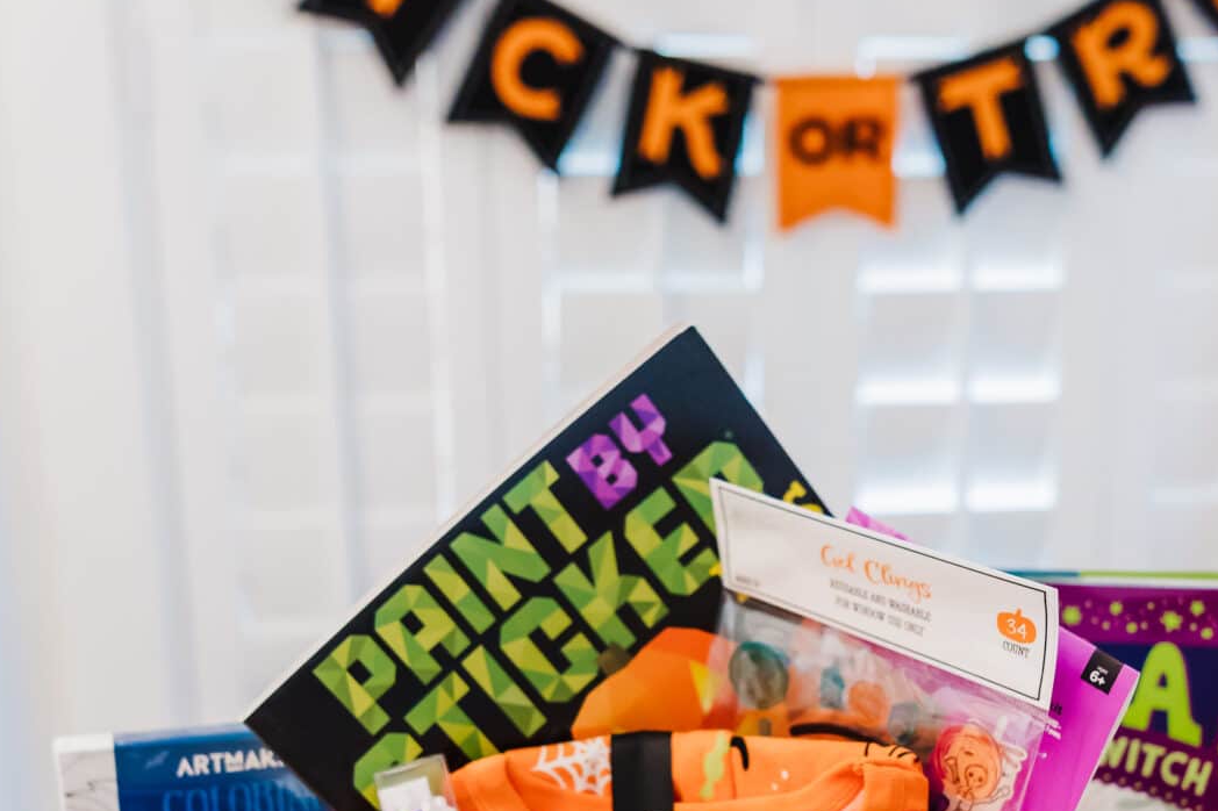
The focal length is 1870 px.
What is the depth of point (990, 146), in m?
1.084
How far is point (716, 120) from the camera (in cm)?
106.7
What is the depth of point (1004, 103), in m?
1.078
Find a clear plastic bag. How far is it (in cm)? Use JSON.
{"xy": [889, 711], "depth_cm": 74.6}
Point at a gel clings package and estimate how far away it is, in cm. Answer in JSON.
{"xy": [889, 661], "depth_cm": 73.8}
